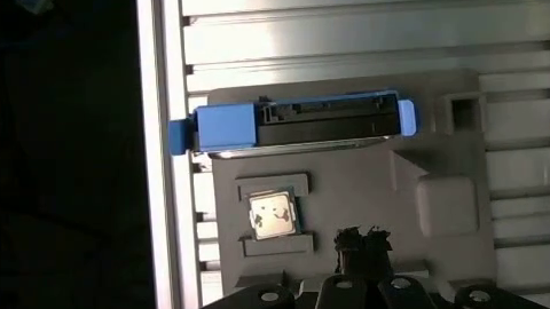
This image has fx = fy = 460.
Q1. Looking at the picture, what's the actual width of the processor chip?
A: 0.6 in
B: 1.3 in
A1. B

